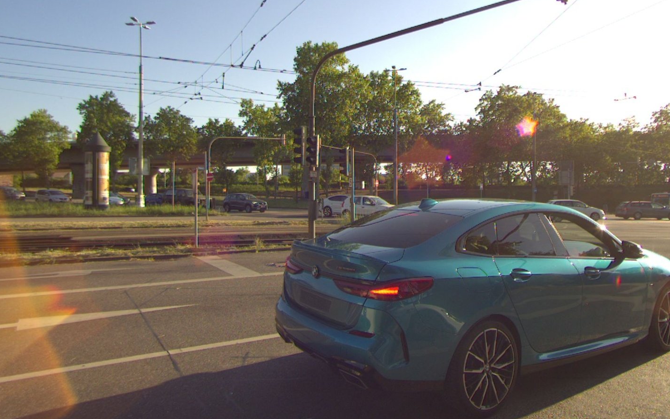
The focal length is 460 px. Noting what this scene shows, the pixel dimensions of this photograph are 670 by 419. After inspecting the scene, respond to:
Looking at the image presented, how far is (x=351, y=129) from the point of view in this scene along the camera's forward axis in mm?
56050

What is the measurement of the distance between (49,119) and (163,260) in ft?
264

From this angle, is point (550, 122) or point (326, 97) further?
point (550, 122)

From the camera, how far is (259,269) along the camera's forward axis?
8896 mm

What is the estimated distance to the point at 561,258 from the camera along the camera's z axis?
149 inches

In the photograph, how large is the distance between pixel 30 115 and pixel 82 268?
79671 mm

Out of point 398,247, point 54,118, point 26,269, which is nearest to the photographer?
point 398,247

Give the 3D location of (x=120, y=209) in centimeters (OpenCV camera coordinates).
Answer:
(-1401, -3, 3063)

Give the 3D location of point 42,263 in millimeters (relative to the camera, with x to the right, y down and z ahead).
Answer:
(-5935, 1058, 9563)

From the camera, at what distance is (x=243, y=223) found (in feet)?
73.2

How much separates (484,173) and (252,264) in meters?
66.1

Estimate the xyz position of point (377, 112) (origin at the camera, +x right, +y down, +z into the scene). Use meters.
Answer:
(5.09, -11.13, 54.88)

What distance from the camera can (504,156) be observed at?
6746 centimetres

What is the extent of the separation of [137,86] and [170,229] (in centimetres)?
2254

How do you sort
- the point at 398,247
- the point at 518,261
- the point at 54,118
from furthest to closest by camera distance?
the point at 54,118 > the point at 518,261 > the point at 398,247

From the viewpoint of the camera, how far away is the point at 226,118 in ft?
189

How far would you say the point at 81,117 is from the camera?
67.1 metres

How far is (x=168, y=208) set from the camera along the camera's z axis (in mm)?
31689

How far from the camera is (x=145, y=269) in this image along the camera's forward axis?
29.1ft

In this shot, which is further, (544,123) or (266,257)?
(544,123)

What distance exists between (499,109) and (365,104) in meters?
25.7

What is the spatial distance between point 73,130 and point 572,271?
3121 inches

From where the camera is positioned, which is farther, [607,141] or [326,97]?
[607,141]
